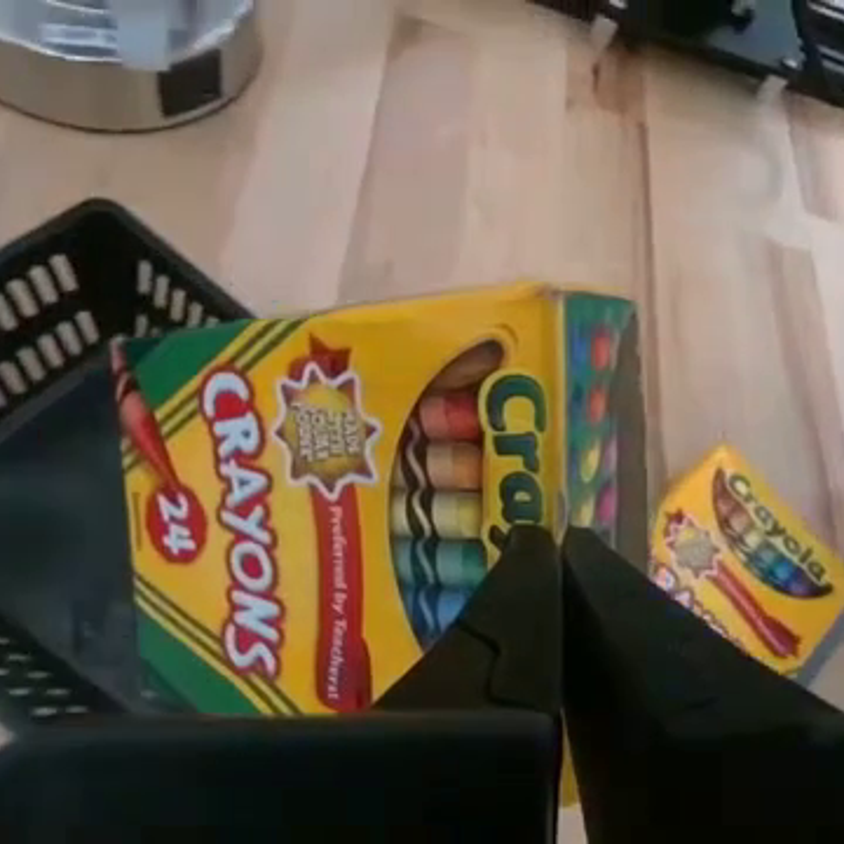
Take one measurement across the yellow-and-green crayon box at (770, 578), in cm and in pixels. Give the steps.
True size ≈ 7.4 cm
Edges: (668, 496), (831, 626)
Size in the image = √((831 − 668)² + (626 − 496)²) = 208 px
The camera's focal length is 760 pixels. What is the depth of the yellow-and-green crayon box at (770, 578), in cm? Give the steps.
Depth = focal length × true size / size in the image = 760 × 7.4 / 208 = 27.0 cm
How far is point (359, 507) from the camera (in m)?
0.133
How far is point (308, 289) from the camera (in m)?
0.295
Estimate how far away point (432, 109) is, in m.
0.361
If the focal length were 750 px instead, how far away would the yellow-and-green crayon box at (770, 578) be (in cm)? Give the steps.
Depth = focal length × true size / size in the image = 750 × 7.4 / 208 = 26.7 cm
